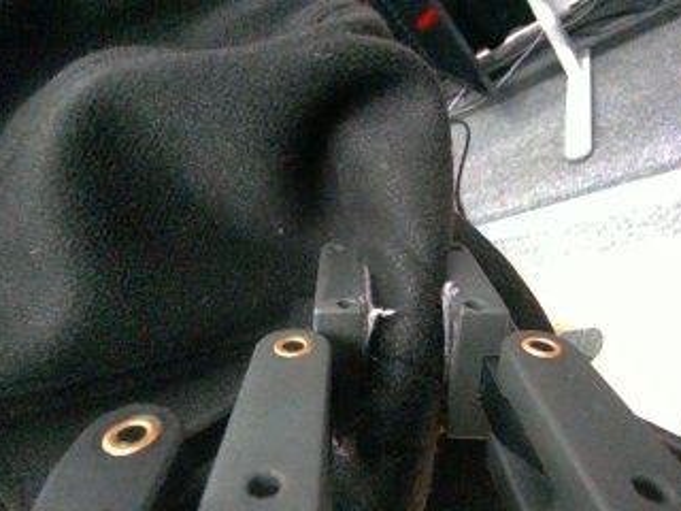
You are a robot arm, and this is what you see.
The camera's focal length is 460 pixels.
Q1. Can you tell how much farther the camera is from the white post near 575,96 than from pixel 652,284 in cm?
A1. 121.4

Q2. what's the real distance pixel 652,284 to pixel 226,275
In cm, please.
A2. 38.1

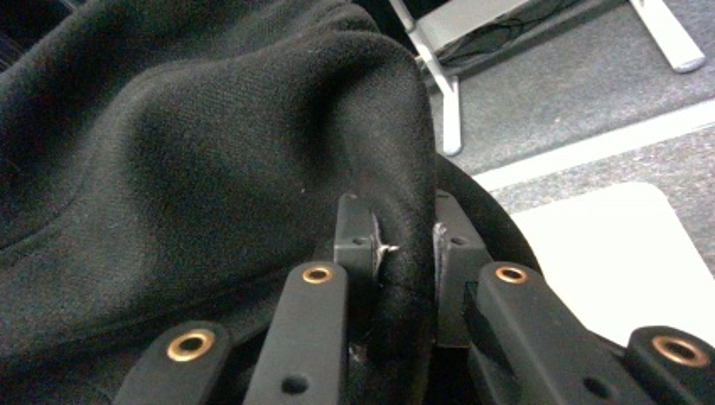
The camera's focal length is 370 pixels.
Q3. Can you tell how much farther the camera is from pixel 634,105 than from the black cloth near 209,152 in cm?
A3. 107.9

Q4. what's the real distance the black cloth near 209,152 to pixel 668,306
In cm, please.
A4. 38.2

